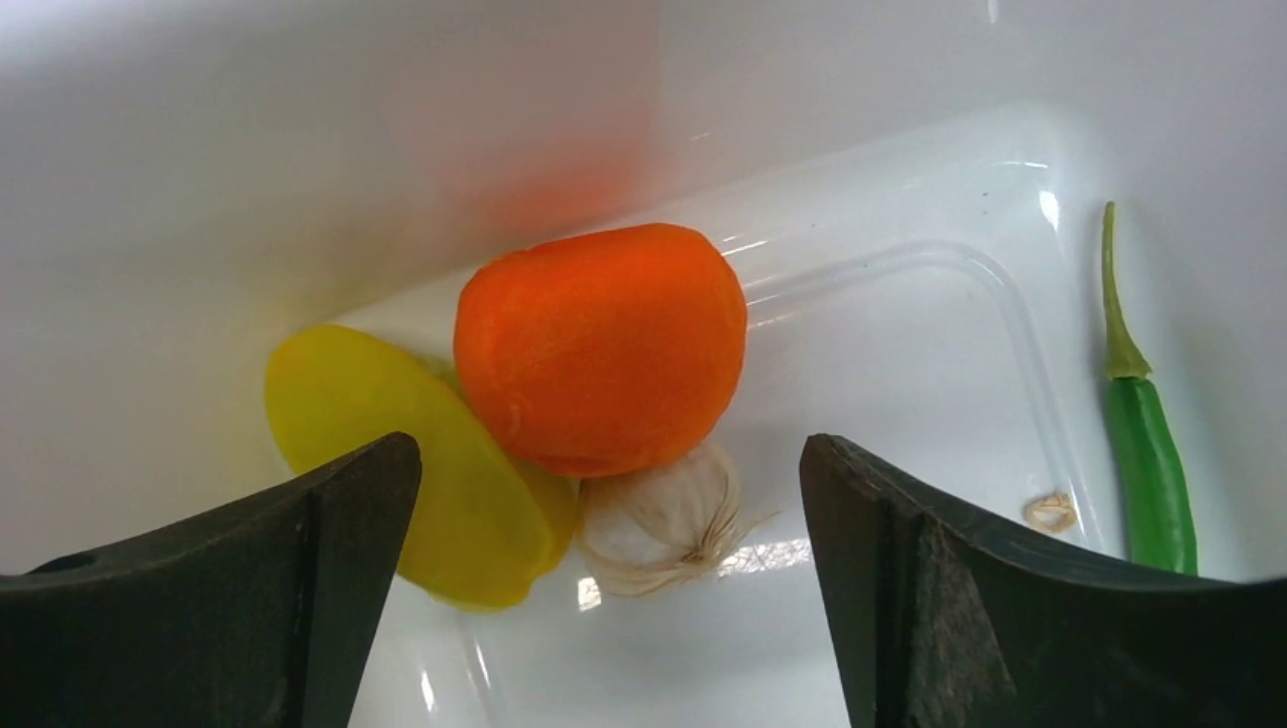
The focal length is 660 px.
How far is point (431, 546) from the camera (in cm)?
15.8
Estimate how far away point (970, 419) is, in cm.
20.4
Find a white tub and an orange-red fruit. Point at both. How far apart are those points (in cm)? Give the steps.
White tub: pixel (962, 137), depth: about 19.1 cm
Orange-red fruit: pixel (601, 319), depth: about 14.0 cm
Gap in the image plane: about 11.7 cm
Depth gap = 19.1 - 14.0 = 5.1 cm
Total distance = sqrt(gap in the image plane^2 + depth gap^2) = sqrt(11.7^2 + 5.1^2) = 12.8 cm
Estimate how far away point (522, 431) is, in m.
0.148
